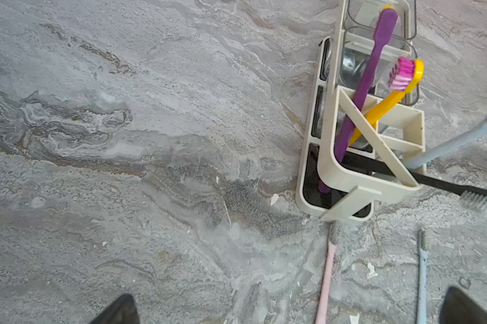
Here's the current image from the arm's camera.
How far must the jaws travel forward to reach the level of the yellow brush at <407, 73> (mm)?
114 mm
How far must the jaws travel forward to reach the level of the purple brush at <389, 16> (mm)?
171 mm
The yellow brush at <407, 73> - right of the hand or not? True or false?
True
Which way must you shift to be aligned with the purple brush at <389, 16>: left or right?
Right
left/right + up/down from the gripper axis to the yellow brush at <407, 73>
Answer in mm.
Right 69 mm / up 31 mm
